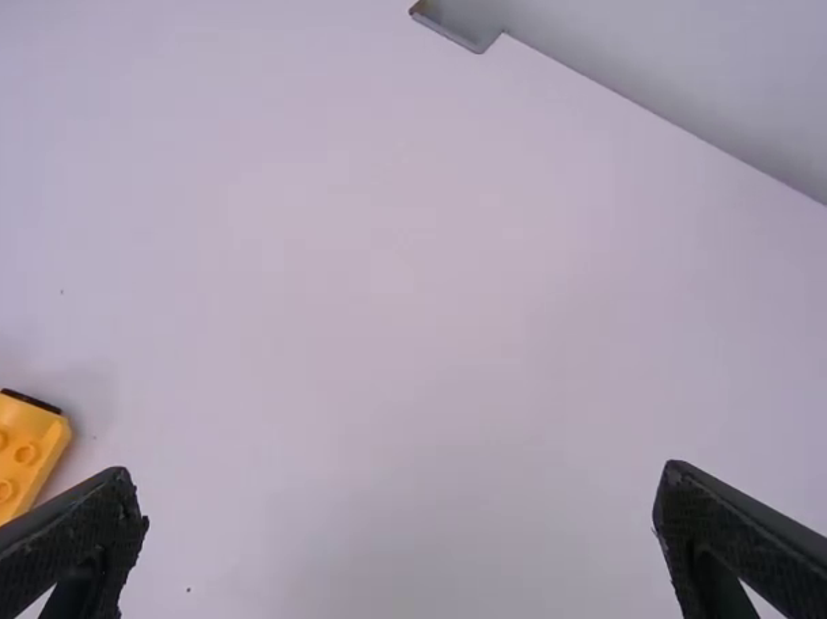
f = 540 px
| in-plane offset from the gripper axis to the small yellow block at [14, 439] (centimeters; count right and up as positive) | [-16.7, -8.3] |
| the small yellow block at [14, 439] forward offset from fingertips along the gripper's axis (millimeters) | 110 |
